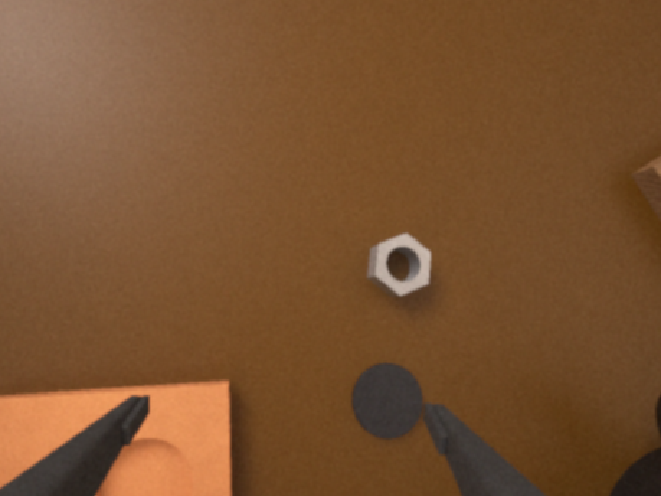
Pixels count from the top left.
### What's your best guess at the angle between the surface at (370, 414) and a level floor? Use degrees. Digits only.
0

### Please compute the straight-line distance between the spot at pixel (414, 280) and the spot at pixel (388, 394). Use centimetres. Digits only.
4

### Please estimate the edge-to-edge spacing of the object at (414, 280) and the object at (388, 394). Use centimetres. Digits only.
2

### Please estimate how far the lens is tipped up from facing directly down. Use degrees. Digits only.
14

